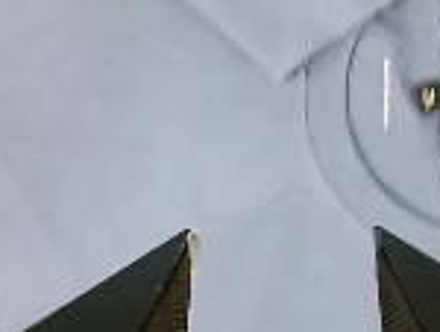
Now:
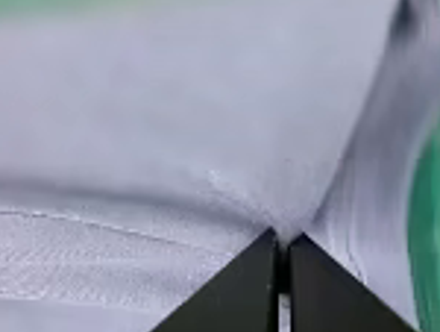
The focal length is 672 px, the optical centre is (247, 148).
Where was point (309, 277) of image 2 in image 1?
on the gripper
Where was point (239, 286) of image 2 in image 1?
on the gripper
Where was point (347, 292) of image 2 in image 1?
on the gripper
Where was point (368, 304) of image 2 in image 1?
on the gripper
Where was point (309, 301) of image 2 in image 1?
on the gripper
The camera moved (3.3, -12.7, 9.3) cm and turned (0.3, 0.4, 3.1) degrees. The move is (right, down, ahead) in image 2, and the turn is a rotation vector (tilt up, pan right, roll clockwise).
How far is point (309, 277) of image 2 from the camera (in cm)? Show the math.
Match in image 1: it moves with the camera, so can't triangulate
Depth by eye: about 13.9 cm
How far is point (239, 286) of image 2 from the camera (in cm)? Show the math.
Match in image 1: it moves with the camera, so can't triangulate
Depth by eye: about 13.1 cm
